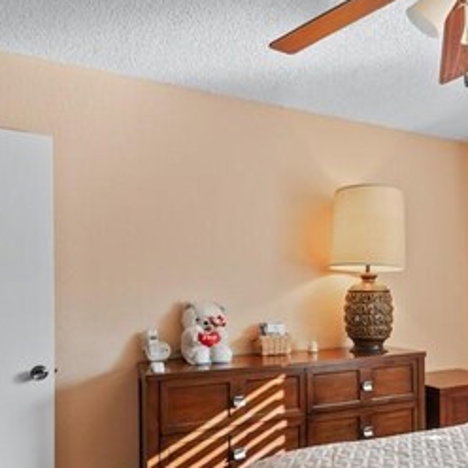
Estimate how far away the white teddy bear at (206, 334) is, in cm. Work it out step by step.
Edge pixels: (205, 303), (205, 365)
Physical size ≈ 31.6 cm
Apparent size = 365 − 303 = 62 px
Focal length ≈ 450 px
Distance = focal length × physical size ÷ apparent size = 450 × 31.6 ÷ 62 = 229.4 cm
